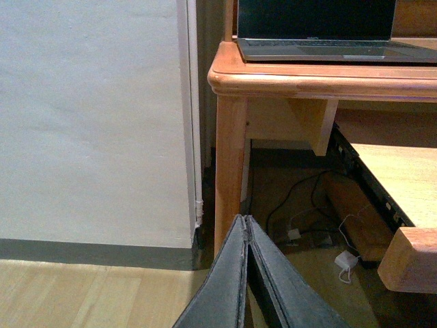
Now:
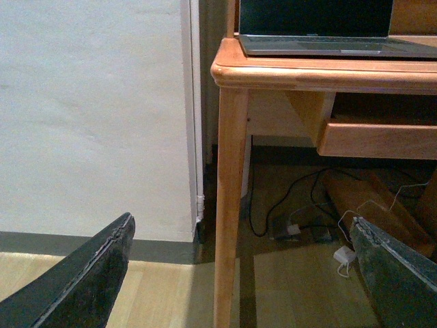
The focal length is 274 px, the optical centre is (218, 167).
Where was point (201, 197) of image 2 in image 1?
[200, 202]
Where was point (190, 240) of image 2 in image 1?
[189, 247]
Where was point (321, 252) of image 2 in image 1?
[323, 257]
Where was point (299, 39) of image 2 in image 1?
[299, 43]
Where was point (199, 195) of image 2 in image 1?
[197, 200]
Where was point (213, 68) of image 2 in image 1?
[210, 75]
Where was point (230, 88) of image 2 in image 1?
[228, 96]
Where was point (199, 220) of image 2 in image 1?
[197, 225]
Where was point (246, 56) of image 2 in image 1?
[244, 62]
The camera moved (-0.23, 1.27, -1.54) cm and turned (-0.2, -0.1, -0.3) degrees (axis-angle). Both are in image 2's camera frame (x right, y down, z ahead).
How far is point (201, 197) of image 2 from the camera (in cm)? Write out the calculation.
Match in image 1: (200, 202)
Lens distortion: small
With the camera's turn undone = (200, 202) rotated by (0.2, 0.1, 0.3) degrees = (200, 201)
Disparity in y = 201 − 197 = 4 px, too small to triangulate
Depth ≈ 93.7 cm
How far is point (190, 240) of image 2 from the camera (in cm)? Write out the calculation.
Match in image 1: (189, 247)
Lens distortion: small
With the camera's turn undone = (189, 247) rotated by (0.2, 0.1, 0.3) degrees = (189, 246)
Disparity in y = 246 − 240 = 6 px, too small to triangulate
Depth ≈ 92.3 cm
